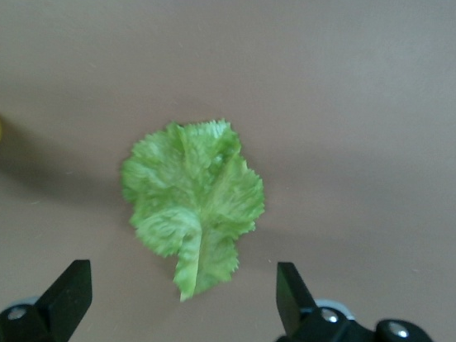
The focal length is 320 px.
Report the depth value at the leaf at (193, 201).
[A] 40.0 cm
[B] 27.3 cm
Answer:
B
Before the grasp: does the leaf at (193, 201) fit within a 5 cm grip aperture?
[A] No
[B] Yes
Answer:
A
